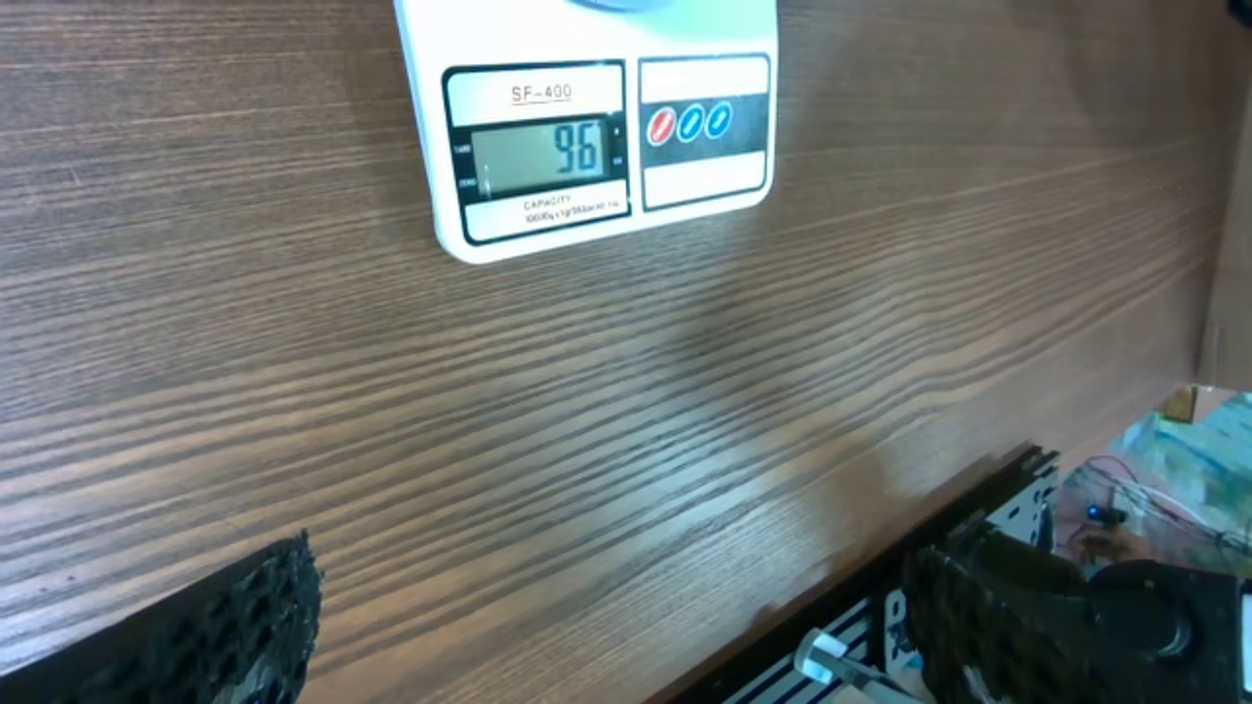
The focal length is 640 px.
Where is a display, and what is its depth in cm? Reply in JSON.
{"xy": [536, 155], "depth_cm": 21.3}
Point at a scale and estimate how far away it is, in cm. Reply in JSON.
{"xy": [597, 104], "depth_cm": 22.0}
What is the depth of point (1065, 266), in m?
0.491
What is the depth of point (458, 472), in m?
0.239
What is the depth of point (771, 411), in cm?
33.1
